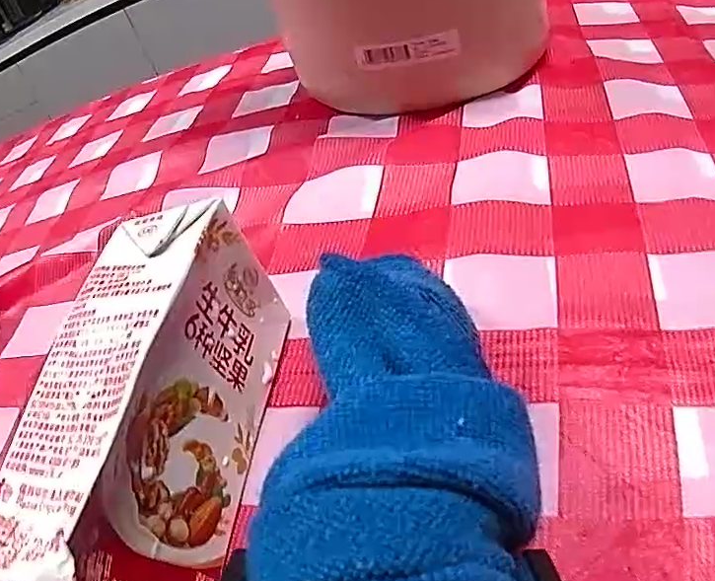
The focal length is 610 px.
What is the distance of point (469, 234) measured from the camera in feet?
0.64

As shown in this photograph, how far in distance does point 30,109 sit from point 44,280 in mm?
1802

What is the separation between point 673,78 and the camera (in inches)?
9.35

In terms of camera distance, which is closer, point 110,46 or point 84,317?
point 84,317

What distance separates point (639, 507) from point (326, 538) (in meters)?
0.07

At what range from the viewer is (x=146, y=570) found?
0.11 meters

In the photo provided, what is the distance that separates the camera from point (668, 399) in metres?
0.13

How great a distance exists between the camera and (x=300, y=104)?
30.1 centimetres

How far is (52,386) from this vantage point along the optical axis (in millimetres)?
127

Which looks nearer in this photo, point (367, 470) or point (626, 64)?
point (367, 470)

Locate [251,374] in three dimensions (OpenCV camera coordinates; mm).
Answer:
(-29, 22, 162)

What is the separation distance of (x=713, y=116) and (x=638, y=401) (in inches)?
5.78

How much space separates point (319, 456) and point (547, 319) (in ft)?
0.30

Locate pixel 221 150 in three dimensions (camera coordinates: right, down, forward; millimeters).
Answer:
(-67, -71, 291)

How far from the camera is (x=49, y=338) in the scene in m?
0.23

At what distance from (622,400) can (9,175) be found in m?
0.44

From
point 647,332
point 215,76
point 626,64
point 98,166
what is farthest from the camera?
point 215,76

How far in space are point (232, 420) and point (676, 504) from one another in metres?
0.11

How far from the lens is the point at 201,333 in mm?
143

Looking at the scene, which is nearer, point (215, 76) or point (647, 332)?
point (647, 332)

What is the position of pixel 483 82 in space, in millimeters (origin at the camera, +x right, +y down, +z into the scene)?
(52, -91, 247)

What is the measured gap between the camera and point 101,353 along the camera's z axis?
0.419 feet

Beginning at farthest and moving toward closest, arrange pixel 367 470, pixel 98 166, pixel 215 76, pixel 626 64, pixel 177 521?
1. pixel 215 76
2. pixel 98 166
3. pixel 626 64
4. pixel 177 521
5. pixel 367 470
